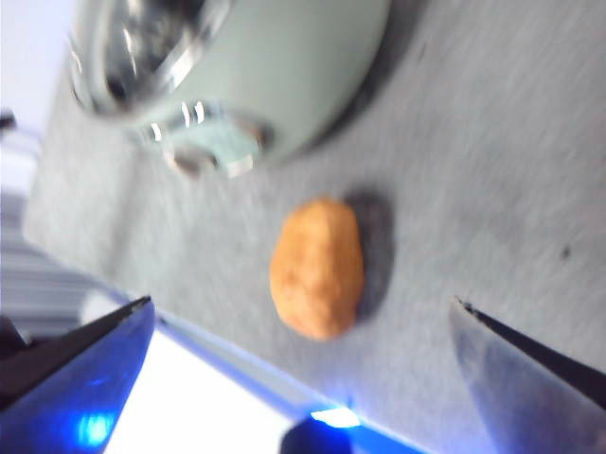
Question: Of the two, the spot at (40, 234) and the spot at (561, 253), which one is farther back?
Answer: spot at (40, 234)

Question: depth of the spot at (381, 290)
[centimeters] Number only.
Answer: 29.3

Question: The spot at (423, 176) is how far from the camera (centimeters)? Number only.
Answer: 28.4

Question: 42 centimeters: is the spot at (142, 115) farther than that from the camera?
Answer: Nope.

